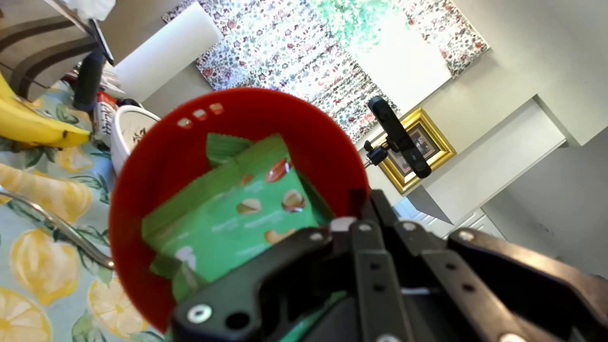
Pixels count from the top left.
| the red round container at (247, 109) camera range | 17.4 centimeters. |
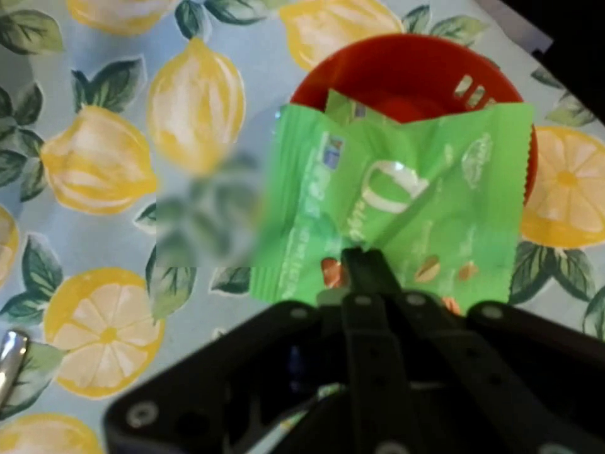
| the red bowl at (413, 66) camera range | 25.5 centimeters. |
